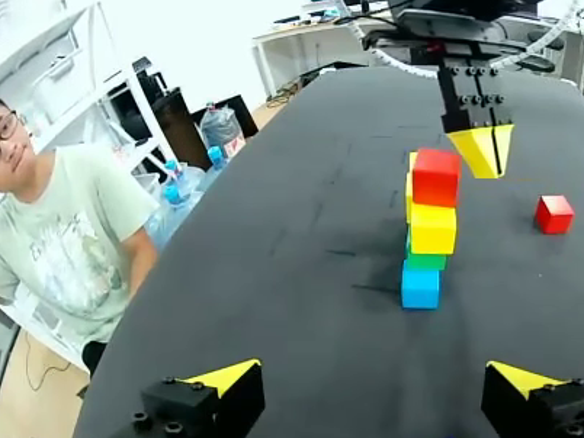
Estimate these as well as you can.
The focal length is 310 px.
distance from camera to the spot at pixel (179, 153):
1783 mm.
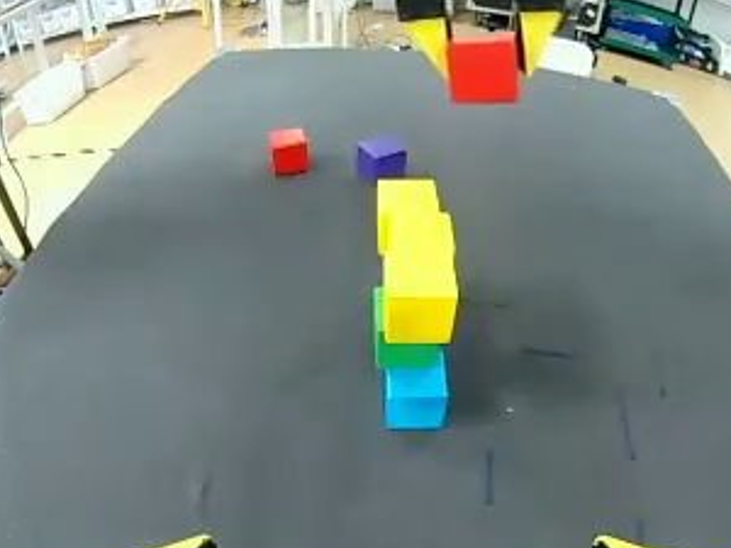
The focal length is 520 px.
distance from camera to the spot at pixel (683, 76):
2809 mm.
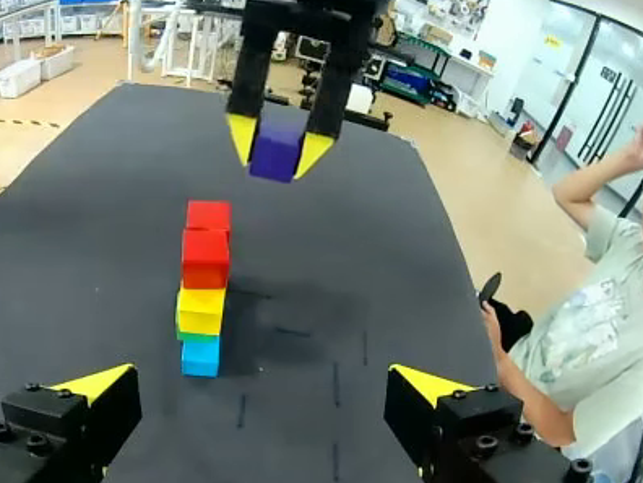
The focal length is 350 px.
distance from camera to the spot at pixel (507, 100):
3601 mm.
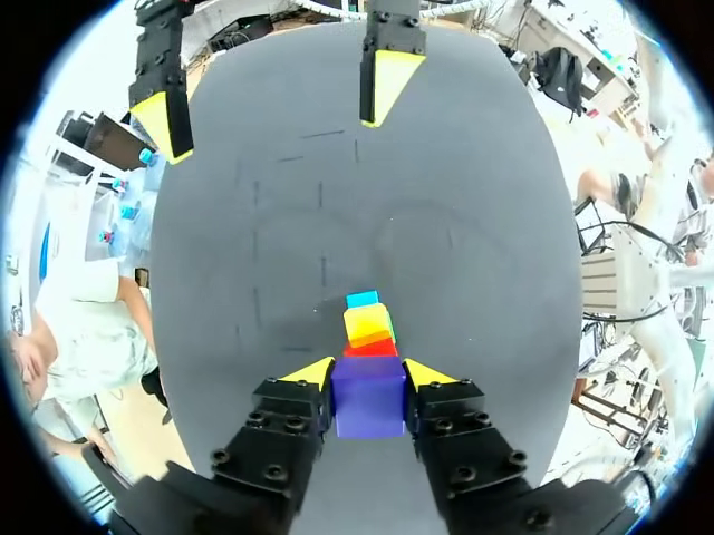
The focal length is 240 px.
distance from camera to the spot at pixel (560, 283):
254 mm.
